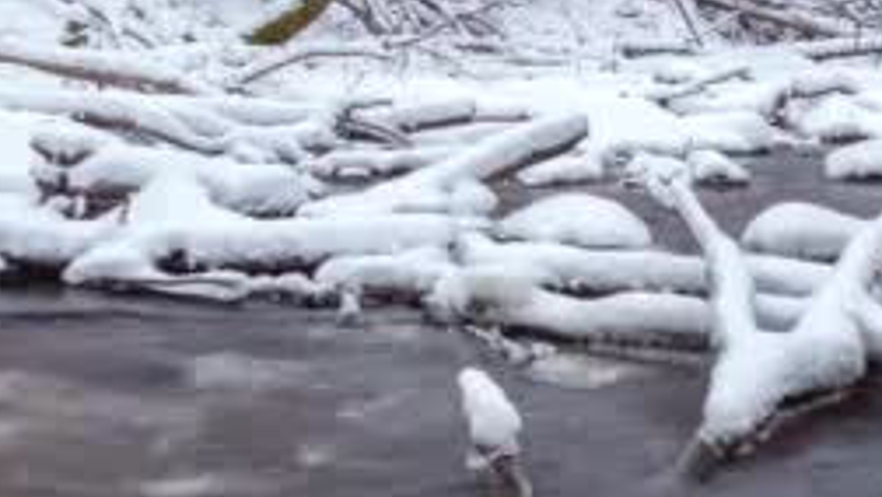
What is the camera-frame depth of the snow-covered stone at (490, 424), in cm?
385.5
